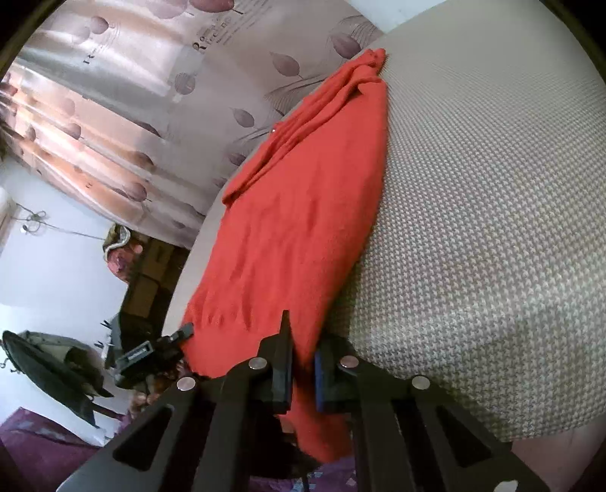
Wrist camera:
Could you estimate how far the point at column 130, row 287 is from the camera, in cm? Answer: 105.1 centimetres.
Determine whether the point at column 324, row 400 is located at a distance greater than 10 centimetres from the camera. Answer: No.
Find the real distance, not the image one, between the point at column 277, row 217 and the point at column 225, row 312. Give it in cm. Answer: That's roughly 11.0 centimetres.
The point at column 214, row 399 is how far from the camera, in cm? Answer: That's 6.2 centimetres.
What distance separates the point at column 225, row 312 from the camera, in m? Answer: 0.224 metres from the camera.
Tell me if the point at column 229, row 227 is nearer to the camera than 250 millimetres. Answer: No.
